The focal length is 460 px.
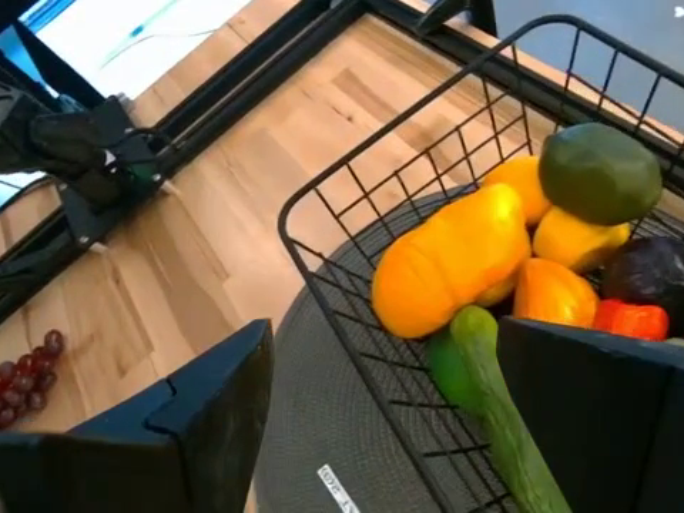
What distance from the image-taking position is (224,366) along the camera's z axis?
3.07 inches

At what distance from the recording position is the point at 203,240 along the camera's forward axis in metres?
0.487

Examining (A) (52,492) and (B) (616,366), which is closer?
(A) (52,492)

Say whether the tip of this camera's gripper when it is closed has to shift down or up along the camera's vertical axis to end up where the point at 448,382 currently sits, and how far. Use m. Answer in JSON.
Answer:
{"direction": "down", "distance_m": 0.060}

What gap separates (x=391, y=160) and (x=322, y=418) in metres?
0.243

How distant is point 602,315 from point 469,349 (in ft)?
0.244

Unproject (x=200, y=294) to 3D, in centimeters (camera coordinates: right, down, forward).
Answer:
(-13.9, 3.7, 45.7)

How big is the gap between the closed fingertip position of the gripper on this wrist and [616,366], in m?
0.050

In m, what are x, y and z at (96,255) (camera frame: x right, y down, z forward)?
(-0.285, -0.001, 0.538)

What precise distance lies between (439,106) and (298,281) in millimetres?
219

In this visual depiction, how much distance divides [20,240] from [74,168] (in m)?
0.171

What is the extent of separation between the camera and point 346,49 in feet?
1.756

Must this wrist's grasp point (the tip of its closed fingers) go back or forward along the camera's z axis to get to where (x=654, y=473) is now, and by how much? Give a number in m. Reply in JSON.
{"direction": "back", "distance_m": 0.048}

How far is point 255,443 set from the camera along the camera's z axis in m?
0.091

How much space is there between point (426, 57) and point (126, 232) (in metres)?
0.387

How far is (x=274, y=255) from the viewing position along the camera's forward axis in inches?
17.55

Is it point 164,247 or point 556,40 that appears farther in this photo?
point 164,247

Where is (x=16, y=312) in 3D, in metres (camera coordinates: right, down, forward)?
(-0.385, 0.066, 0.546)

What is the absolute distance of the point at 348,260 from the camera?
1.359 feet

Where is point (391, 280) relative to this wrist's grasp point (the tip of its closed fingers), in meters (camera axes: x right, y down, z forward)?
(0.019, -0.004, 0.181)

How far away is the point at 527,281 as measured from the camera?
291 mm

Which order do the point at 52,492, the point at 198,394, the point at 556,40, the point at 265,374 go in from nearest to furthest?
the point at 52,492, the point at 198,394, the point at 265,374, the point at 556,40

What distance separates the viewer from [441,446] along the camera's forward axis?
319mm

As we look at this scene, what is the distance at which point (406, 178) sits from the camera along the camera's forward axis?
0.429m

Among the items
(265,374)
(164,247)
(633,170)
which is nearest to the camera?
(265,374)

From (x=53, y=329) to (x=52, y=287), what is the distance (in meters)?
0.067
